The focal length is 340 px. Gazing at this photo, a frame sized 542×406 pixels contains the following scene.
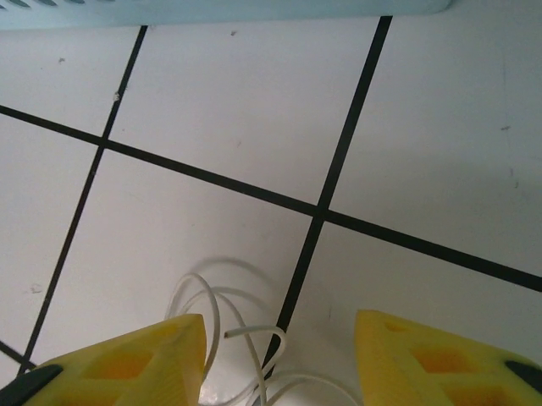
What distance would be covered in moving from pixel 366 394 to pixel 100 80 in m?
0.159

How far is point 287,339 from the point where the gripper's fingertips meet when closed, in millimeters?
19

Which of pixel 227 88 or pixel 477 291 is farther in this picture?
pixel 227 88

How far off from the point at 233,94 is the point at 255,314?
0.266 ft

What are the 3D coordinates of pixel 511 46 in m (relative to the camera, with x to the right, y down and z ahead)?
(0.072, -0.048, 0.100)

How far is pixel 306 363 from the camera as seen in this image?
10.7 cm

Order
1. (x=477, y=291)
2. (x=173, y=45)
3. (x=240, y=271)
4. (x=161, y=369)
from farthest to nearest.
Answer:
(x=173, y=45), (x=240, y=271), (x=477, y=291), (x=161, y=369)

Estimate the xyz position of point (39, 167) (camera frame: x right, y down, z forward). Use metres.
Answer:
(-0.108, -0.018, 0.154)

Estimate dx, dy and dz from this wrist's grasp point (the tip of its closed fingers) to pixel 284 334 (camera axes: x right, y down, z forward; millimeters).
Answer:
(3, 8, 17)

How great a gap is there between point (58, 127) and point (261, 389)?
143 millimetres

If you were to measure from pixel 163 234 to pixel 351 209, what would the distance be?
0.235 ft

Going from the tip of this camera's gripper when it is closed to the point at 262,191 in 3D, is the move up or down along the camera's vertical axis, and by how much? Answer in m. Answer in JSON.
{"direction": "up", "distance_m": 0.040}

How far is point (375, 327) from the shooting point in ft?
0.257

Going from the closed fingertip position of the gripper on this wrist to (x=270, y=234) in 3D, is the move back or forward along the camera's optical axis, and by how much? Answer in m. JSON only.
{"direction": "forward", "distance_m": 0.023}

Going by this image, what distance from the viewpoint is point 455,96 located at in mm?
103

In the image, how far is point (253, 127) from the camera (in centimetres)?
12.3

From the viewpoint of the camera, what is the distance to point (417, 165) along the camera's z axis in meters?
0.104

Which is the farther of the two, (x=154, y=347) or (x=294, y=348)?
(x=294, y=348)

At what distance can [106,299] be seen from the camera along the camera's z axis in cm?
13.3

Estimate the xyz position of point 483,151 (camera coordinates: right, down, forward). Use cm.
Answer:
(6.3, -1.6, 9.9)

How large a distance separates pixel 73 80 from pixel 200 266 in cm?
10.9

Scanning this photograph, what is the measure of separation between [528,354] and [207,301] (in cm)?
9.7

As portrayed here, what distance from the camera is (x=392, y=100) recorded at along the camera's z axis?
0.357ft

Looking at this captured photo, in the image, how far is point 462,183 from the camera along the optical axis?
9.9 cm

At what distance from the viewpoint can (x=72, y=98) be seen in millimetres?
153

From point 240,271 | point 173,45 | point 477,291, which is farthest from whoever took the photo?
point 173,45

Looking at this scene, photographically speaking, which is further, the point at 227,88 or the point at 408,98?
the point at 227,88
